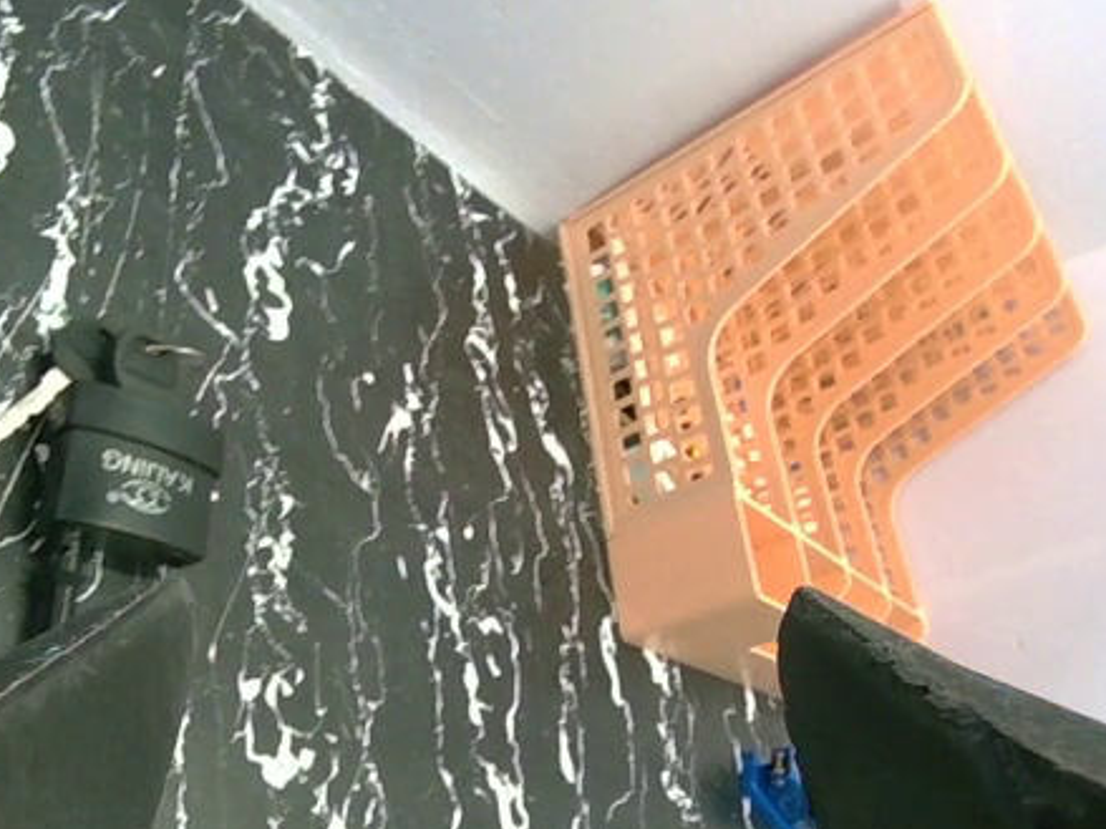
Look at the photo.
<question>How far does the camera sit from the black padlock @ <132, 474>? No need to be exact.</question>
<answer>12 in</answer>
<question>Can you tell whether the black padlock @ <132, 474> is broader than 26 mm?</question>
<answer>yes</answer>
